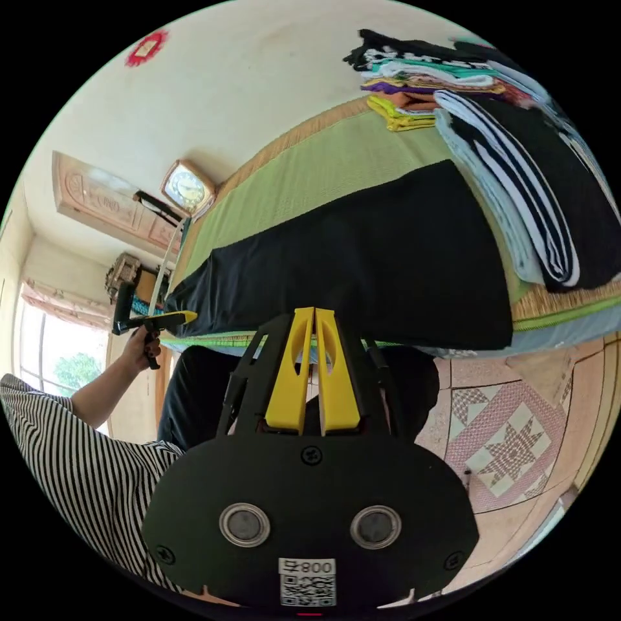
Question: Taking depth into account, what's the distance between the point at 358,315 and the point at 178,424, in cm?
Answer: 48.2 centimetres

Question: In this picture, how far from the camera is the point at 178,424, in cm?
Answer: 32.6 centimetres

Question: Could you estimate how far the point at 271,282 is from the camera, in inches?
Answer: 14.0 inches

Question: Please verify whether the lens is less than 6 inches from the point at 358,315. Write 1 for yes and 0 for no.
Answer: 0

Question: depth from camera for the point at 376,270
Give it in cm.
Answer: 24.0 centimetres

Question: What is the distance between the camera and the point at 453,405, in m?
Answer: 0.536 metres

